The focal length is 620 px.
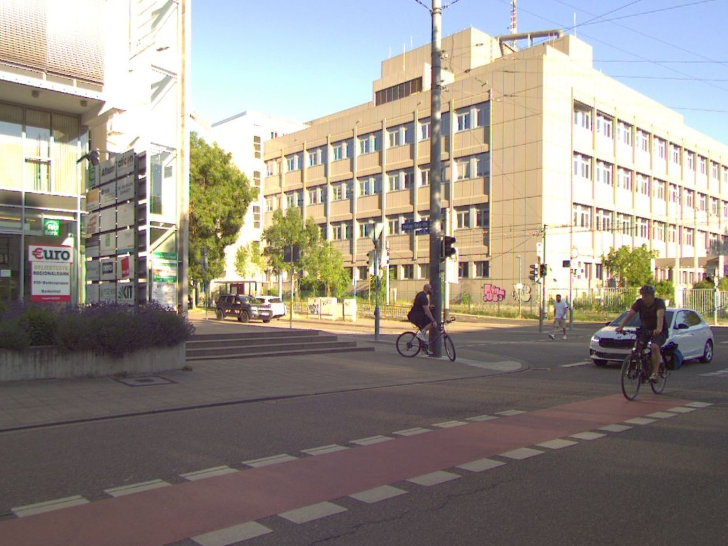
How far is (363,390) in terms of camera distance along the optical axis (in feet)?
34.7

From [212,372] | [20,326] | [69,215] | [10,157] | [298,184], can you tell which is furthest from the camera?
[298,184]

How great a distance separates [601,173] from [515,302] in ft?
56.6

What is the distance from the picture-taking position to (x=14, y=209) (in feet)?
61.5

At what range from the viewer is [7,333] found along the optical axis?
372 inches

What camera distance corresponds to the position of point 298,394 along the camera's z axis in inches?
395

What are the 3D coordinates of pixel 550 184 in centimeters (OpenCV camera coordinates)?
(1596, -737, 5673)

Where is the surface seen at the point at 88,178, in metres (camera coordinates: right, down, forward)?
(-6.02, -2.01, 12.89)

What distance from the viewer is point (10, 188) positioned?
60.3ft

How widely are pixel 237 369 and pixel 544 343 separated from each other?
13222mm

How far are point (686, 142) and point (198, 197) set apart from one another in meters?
68.1

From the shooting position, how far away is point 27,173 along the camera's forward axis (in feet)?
62.4

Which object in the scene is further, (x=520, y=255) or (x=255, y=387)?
(x=520, y=255)

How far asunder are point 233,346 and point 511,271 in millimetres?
46322

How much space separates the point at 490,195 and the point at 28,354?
5324 cm

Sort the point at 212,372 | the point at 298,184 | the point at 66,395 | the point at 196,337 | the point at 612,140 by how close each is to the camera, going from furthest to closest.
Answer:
the point at 298,184
the point at 612,140
the point at 196,337
the point at 212,372
the point at 66,395

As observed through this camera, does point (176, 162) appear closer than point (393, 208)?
Yes

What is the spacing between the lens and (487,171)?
6020 cm

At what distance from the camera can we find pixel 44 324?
32.9 feet

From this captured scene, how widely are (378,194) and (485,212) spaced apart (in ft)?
37.6

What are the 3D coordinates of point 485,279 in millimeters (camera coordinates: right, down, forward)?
(11120, 643, 59530)

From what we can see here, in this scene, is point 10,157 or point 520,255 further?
point 520,255

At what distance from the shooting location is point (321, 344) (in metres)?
16.5
